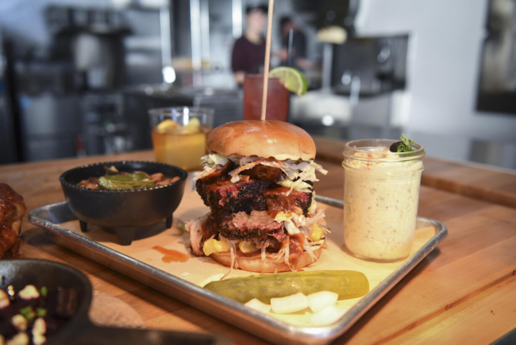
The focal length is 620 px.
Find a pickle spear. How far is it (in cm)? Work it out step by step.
Pixel: (292, 284)
Edges: (204, 287), (368, 281)
Size in pixels = sqrt((368 - 204)**2 + (287 - 281)**2) = 164 px
True size ~ 12.6 cm
Distance from the camera = focal length * true size / size in pixels = 620 * 12.6 / 164 = 47.6 cm
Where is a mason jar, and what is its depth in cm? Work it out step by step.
Pixel: (380, 198)
Edges: (379, 260), (381, 139)
Size in pixels = sqrt((381 - 379)**2 + (260 - 139)**2) = 121 px
True size ~ 10.4 cm
Distance from the camera = focal length * true size / size in pixels = 620 * 10.4 / 121 = 53.3 cm
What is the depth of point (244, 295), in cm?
46.9
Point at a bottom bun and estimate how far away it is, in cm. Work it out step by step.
Pixel: (267, 262)
Edges: (209, 256), (317, 257)
Size in pixels = sqrt((317 - 209)**2 + (257 - 256)**2) = 108 px
True size ~ 9.4 cm
Distance from the camera = focal length * true size / size in pixels = 620 * 9.4 / 108 = 54.0 cm
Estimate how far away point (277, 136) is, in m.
0.543
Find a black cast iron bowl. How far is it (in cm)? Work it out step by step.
Pixel: (123, 199)
Edges: (64, 196), (182, 195)
Size in pixels = sqrt((182 - 64)**2 + (196 - 195)**2) = 118 px
True size ~ 10.5 cm
Distance from the camera = focal length * true size / size in pixels = 620 * 10.5 / 118 = 55.2 cm
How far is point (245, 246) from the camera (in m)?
0.547
